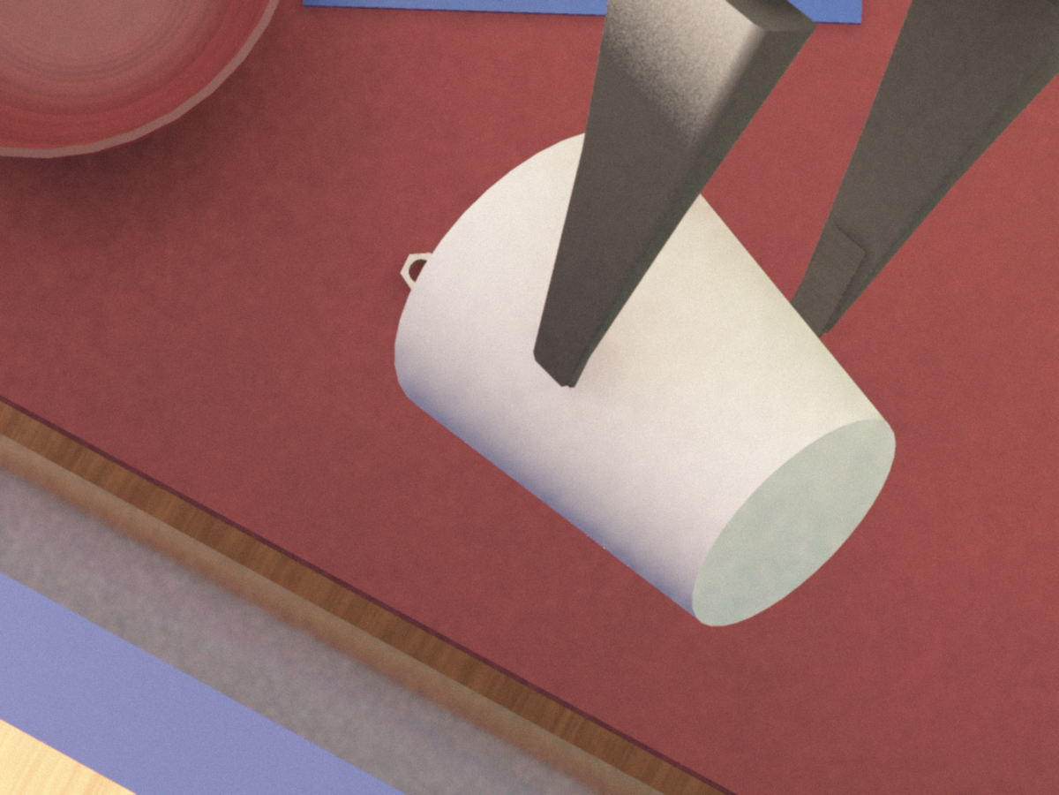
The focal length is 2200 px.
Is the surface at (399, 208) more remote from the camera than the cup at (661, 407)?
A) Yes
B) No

A

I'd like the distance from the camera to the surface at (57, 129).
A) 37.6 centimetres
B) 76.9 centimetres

B

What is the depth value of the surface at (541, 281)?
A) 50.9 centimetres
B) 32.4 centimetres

A

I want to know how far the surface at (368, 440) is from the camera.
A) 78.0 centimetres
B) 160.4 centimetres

A

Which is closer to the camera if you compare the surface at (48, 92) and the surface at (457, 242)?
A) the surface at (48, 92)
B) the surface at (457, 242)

B

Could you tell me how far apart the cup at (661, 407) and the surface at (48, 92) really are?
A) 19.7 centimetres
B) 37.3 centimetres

B

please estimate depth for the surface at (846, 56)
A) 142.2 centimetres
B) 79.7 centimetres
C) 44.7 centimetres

B

